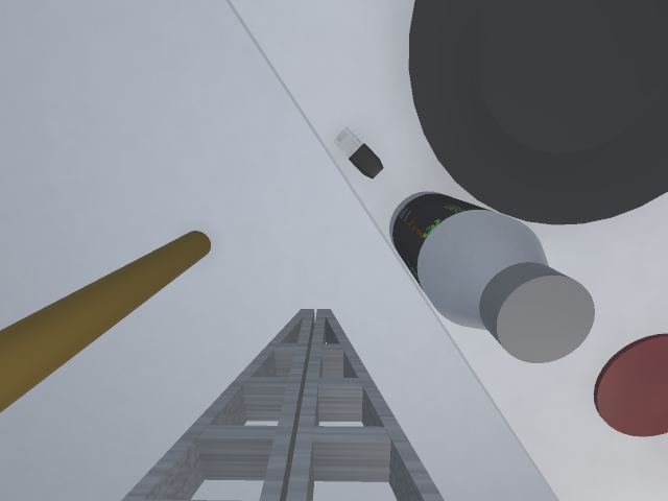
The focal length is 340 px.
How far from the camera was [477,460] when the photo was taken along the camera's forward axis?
132.8cm

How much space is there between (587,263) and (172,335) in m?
1.23

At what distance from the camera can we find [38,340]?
1.531 ft

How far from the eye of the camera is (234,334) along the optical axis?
1181 millimetres

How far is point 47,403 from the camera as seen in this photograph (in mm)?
1259

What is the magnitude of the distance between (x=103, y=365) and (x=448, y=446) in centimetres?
132.2

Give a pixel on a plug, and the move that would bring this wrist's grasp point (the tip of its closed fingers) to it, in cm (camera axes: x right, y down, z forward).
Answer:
(359, 153), offset (2.3, -8.8, 8.9)

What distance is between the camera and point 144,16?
92.2cm

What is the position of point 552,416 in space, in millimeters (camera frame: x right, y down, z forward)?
(185, 141, 285)

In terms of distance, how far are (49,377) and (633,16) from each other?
1.70m

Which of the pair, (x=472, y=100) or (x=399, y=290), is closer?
(x=472, y=100)

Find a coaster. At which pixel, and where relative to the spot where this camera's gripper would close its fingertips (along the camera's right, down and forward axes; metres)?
(636,388), offset (0.251, 0.085, 0.147)

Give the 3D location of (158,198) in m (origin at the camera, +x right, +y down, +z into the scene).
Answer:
(-0.550, -0.162, 1.055)

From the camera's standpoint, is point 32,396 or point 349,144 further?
point 32,396

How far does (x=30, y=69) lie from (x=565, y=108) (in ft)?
4.34

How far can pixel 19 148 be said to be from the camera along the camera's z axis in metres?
1.01

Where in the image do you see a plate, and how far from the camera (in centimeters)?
[546,102], 21.5 centimeters

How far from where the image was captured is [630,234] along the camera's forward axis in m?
0.24

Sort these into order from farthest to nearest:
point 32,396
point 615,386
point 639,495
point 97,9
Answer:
point 32,396 > point 97,9 > point 639,495 > point 615,386

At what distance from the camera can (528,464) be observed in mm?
1334

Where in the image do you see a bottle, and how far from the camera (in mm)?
(491, 276), 118 mm
